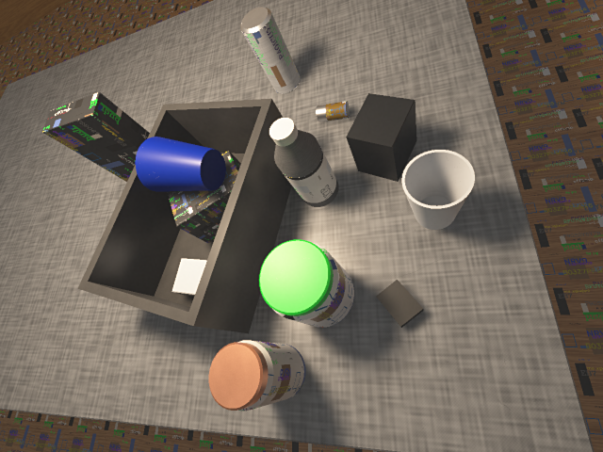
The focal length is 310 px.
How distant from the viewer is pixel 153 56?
805mm

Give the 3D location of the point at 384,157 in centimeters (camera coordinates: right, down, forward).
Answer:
(10.6, -8.7, 40.1)

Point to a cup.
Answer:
(179, 166)

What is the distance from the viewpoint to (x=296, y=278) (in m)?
0.32

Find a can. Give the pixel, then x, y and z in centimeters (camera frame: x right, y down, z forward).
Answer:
(270,49), at (-4.9, -28.1, 50.1)

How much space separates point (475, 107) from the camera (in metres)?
0.45

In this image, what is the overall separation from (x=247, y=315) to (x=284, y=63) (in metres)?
0.41

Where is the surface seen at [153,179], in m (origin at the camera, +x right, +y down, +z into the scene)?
(-0.202, -0.064, 0.428)

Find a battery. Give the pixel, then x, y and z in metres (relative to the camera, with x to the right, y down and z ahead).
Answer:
[333, 111], at (0.050, -0.183, 0.503)

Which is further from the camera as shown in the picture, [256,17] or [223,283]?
[256,17]

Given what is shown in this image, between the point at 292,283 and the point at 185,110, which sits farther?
the point at 185,110

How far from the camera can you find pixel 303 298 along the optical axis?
31.2cm

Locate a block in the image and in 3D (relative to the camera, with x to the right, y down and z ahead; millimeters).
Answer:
(399, 303), at (115, 91, 369)

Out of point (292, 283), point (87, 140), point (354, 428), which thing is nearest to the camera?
point (292, 283)

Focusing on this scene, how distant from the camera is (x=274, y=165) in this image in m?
0.45

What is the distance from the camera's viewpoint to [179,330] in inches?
18.84

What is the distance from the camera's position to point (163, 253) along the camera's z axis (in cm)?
52.3

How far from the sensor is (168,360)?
467 millimetres

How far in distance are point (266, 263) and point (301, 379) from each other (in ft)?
0.50

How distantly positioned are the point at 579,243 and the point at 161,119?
3.548 feet

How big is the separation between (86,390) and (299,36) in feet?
2.42
